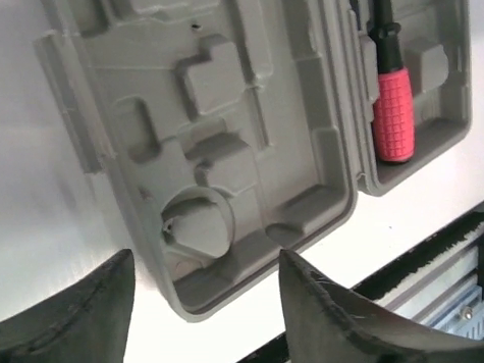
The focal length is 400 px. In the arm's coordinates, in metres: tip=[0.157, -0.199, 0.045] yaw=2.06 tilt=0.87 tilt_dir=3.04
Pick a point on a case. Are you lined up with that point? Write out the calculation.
Case: pixel (290, 159)
Going straight down, the gripper lands at: (173, 245)
Gap right in the picture ≈ 0.071 m
Gap up in the picture ≈ 0.034 m
Picture right, in the arm's axes = (cos(yaw), sin(yaw)) = (cos(2.06), sin(2.06)) = (-0.470, 0.883)
Picture up, in the arm's axes = (-sin(yaw), cos(yaw)) = (-0.883, -0.470)
Move = gap right * picture right + gap up * picture up = 0.071 * (-0.470, 0.883) + 0.034 * (-0.883, -0.470) = (-0.063, 0.047) m
Goal = tip + move = (0.157, -0.199) + (-0.063, 0.047) = (0.094, -0.152) m
Length of the move = sqrt((-0.063)^2 + 0.047^2) = 0.079 m
Lined up (within 0.02 m)? 0.079 >= 0.02, so no
